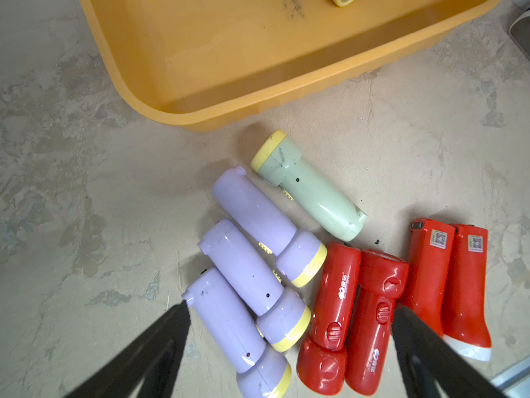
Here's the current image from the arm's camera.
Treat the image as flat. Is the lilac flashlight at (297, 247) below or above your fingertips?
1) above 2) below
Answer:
1)
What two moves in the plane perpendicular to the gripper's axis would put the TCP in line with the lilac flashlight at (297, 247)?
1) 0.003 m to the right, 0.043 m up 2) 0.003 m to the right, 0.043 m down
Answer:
2)
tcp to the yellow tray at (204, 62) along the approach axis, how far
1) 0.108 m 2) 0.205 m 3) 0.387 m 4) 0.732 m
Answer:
2)
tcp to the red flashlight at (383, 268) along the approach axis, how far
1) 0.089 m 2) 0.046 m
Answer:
1)
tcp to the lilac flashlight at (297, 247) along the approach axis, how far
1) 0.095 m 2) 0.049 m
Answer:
1)
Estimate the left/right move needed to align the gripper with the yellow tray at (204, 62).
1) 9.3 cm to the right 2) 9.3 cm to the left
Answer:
2)
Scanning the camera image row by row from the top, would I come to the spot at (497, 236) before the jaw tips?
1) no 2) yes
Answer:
2)
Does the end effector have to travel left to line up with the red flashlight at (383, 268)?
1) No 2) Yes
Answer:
1)
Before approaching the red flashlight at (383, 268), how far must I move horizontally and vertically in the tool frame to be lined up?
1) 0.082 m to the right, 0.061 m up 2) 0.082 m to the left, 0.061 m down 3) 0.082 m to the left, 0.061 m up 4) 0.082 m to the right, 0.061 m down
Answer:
4)
